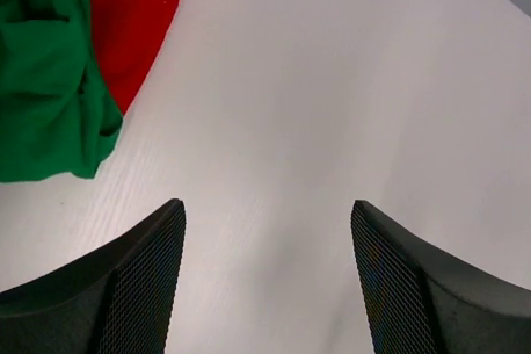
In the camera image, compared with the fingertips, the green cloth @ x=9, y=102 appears higher.
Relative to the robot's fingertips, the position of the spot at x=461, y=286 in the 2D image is lower.
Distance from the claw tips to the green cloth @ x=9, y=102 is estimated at 10.3 in.
